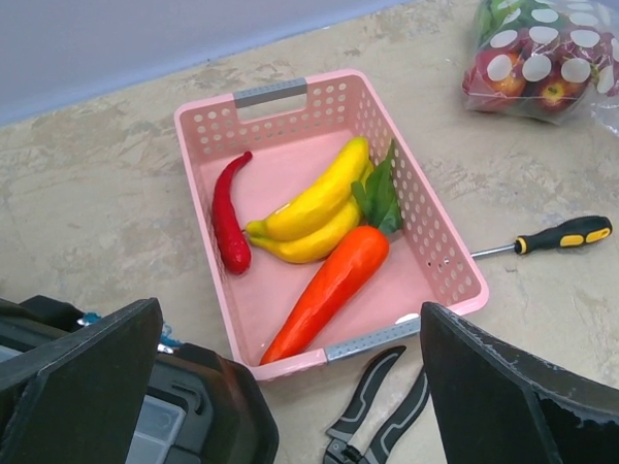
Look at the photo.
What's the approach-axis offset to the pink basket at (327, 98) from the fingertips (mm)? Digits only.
371
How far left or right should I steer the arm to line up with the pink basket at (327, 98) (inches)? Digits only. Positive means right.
1.0
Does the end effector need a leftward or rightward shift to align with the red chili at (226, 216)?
left
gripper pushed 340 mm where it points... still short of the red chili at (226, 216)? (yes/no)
No.
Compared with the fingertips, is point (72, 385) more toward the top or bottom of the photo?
Bottom.
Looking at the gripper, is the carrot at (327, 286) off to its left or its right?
right
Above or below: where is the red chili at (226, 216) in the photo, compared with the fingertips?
Above.
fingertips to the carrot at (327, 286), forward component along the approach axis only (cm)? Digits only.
15.7
